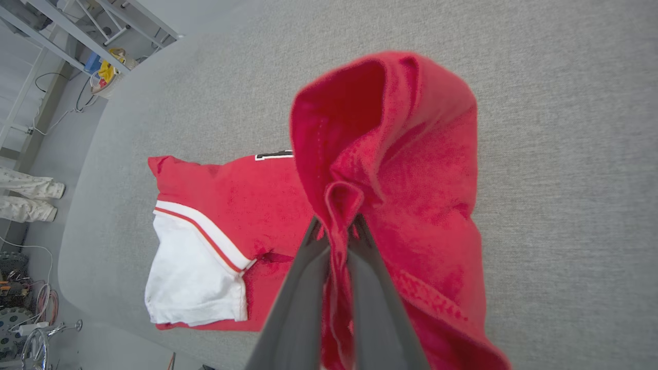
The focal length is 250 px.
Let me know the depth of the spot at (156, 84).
42.8 centimeters
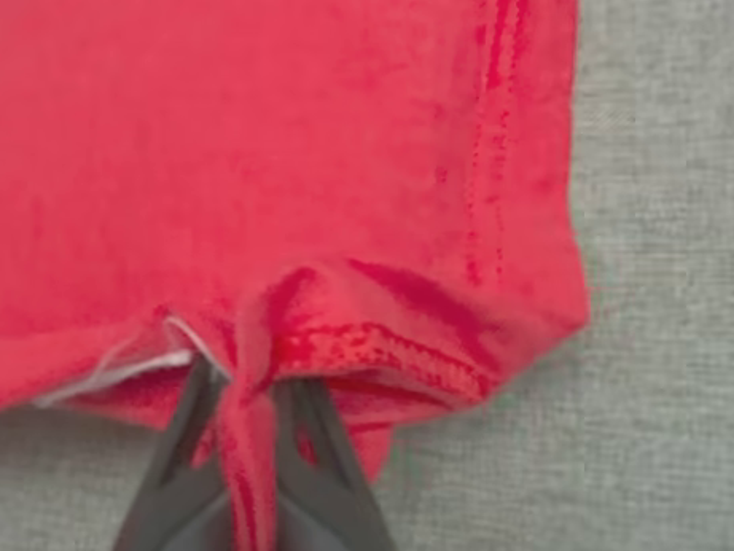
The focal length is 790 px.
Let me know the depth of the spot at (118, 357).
12.6 centimeters
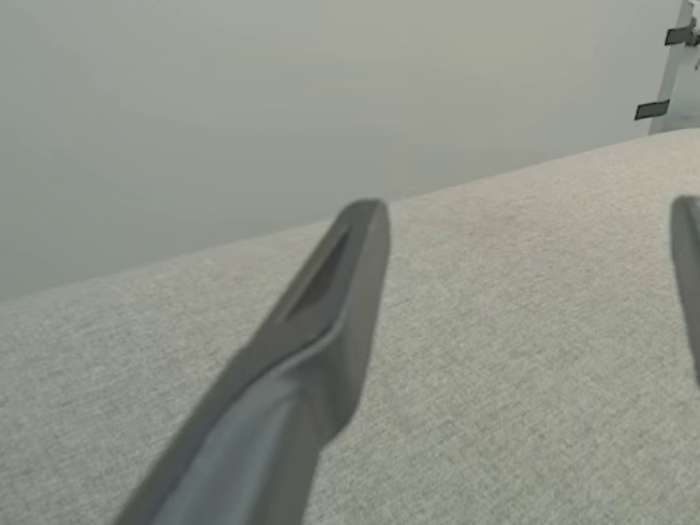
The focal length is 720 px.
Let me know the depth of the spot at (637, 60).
75.7 centimeters
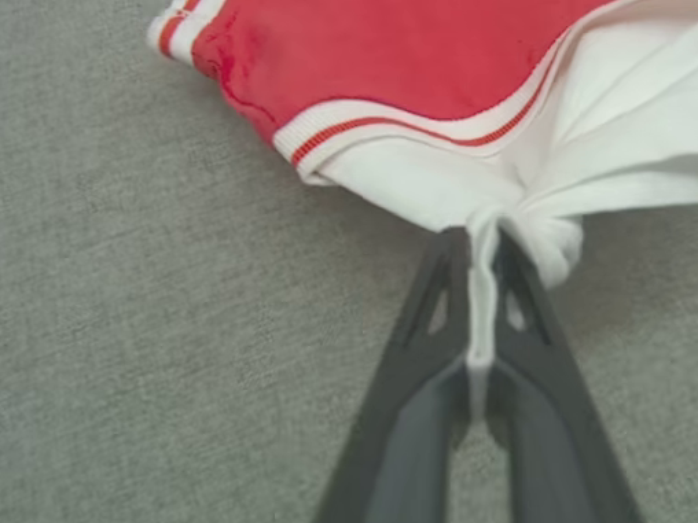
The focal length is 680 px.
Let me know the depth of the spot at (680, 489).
15.0 centimeters
